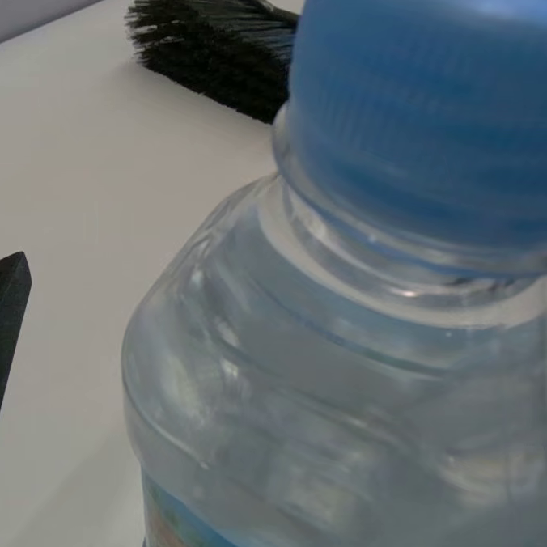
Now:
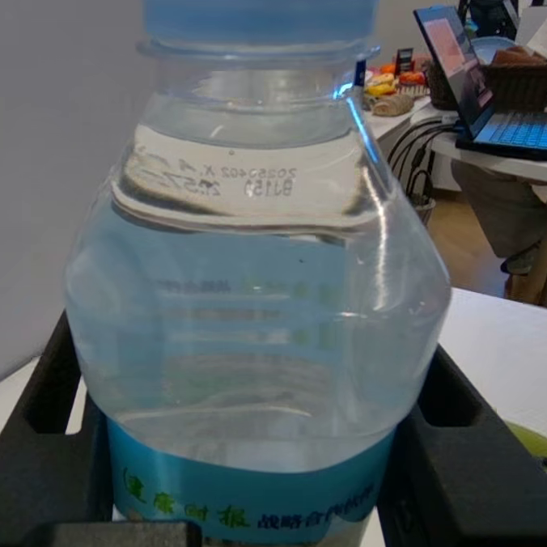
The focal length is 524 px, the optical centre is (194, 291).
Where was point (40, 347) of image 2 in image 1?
[42, 16]
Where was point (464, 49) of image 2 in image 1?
out of view
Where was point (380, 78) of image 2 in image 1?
out of view
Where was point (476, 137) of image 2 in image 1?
out of view
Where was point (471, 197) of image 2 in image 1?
out of view
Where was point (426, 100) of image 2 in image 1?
out of view
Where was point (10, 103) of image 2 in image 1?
out of view
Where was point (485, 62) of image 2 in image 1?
out of view
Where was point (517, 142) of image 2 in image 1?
out of view
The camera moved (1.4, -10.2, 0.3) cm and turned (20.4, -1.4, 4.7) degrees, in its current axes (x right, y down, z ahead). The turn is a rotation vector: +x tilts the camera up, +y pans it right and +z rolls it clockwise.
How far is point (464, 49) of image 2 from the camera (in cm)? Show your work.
Match in image 1: out of view, so can't triangulate
Depth by eye ≈ 109.7 cm
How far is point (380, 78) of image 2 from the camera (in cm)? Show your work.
Match in image 1: out of view, so can't triangulate
Depth by eye ≈ 170.6 cm
